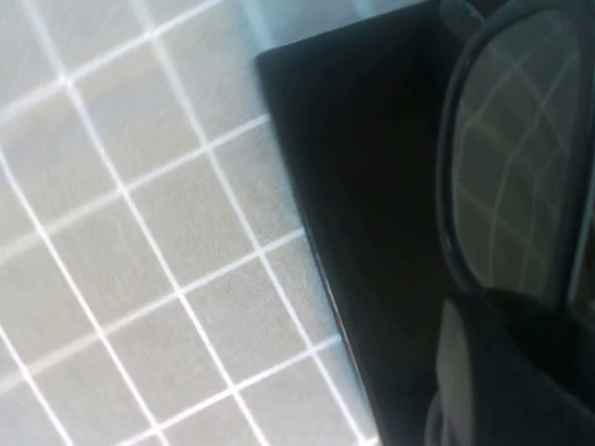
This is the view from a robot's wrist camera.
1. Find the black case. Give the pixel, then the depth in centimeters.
column 371, row 186, 22.4 cm
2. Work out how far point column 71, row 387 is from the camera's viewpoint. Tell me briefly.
Point column 71, row 387 is at a depth of 24.9 cm.
